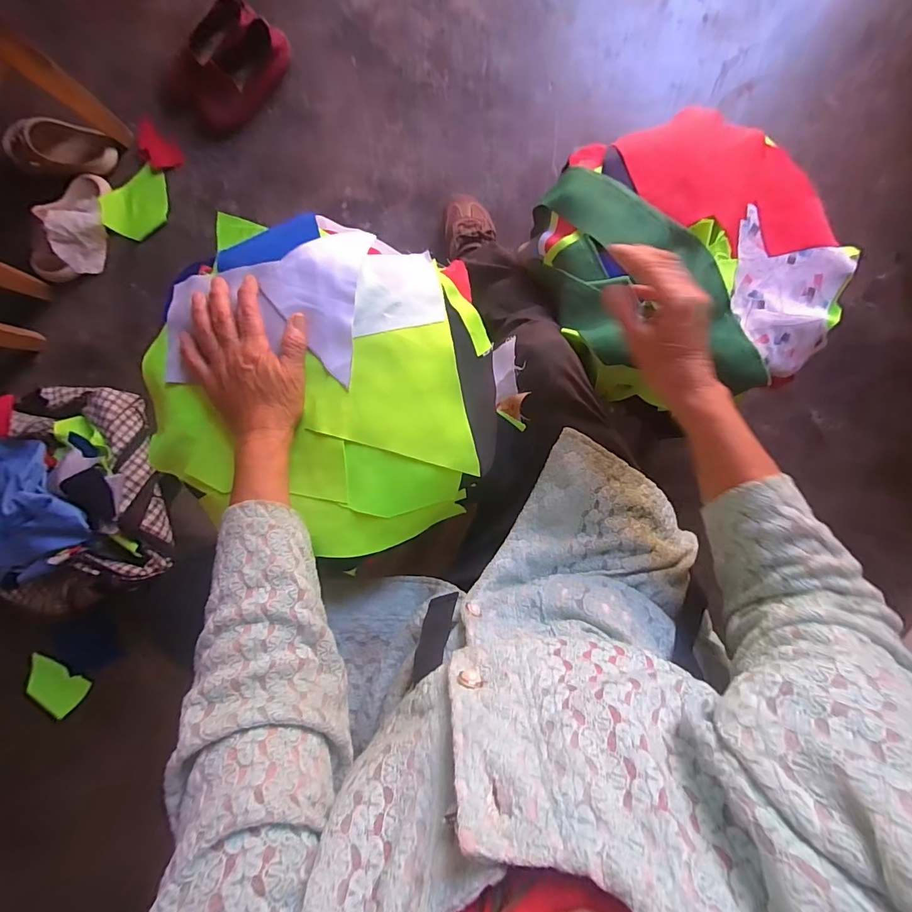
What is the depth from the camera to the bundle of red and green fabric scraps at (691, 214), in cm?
53.4
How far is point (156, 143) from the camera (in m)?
0.87
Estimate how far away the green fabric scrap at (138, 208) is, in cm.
89.9
